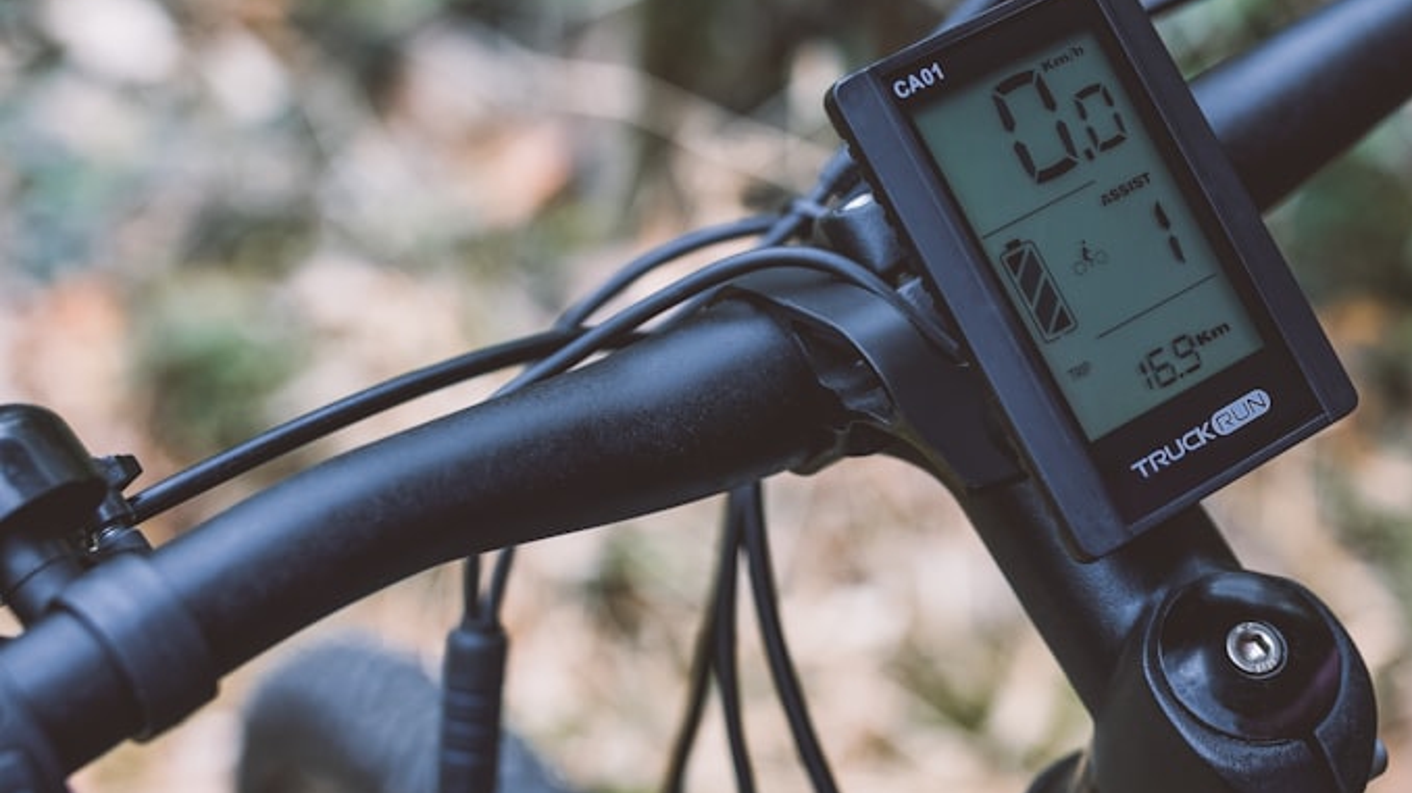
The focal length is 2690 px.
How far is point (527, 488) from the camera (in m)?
0.410
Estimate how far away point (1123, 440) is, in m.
0.421
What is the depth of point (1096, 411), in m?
0.419
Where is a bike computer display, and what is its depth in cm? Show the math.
Location: (1092, 252)
Opposite edges: (963, 28), (1225, 481)
Size in the image = √((1225 − 963)² + (481 − 28)²) = 523 px
Real size ≈ 8.3 cm
Distance = focal length × real size / size in the image = 2690 × 8.3 / 523 = 42.7 cm
